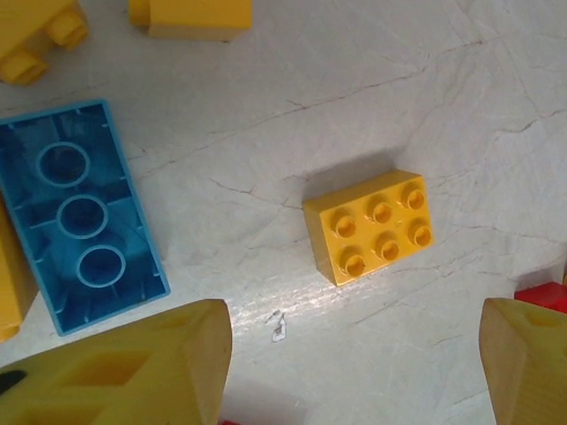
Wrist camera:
A hand reaching in from which edge of the photo is less likely to knock the yellow brick located at x=371, y=224, left or right? Answer: left
Suppose the image were accidentally flipped horizontally. Would the yellow brick located at x=371, y=224 then show up to the left or right of the larger blue brick located at x=65, y=179? Answer: left
